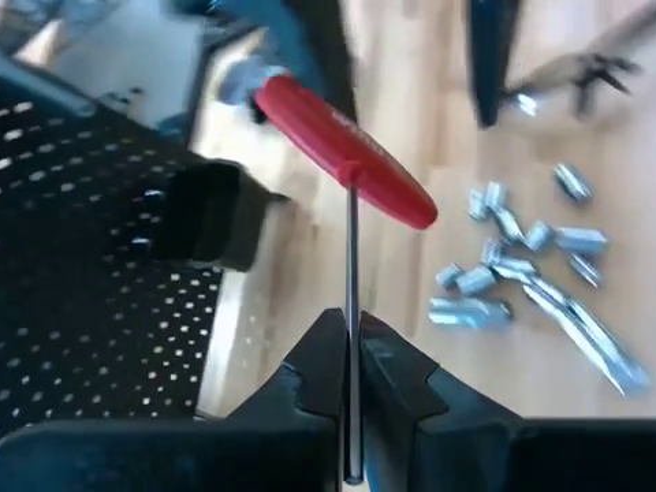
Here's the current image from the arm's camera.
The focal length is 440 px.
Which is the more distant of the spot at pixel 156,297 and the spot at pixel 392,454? The spot at pixel 156,297.
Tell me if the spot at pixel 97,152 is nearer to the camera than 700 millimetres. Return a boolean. True
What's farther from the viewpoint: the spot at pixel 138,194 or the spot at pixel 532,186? The spot at pixel 138,194.
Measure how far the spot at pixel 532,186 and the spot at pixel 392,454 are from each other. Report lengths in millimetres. About 328 millimetres.
